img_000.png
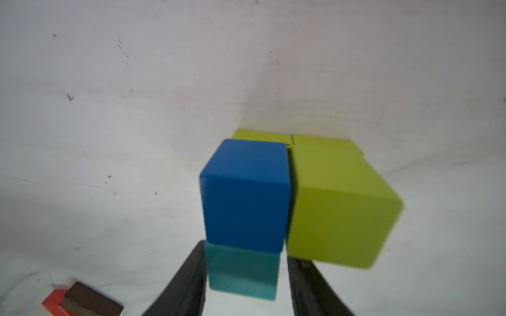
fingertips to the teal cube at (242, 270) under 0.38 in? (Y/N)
N.
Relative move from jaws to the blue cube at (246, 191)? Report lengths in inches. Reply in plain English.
Estimate: 0.0 in to the right, 2.0 in up and 0.6 in back.
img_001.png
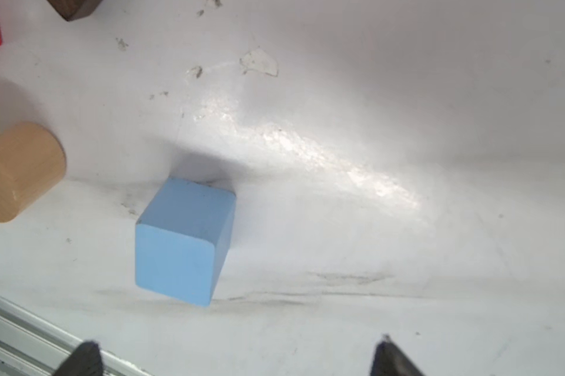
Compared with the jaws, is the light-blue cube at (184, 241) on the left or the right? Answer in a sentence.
That's left.
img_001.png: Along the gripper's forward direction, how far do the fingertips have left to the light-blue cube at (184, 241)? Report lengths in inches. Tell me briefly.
Around 1.8 in to go.
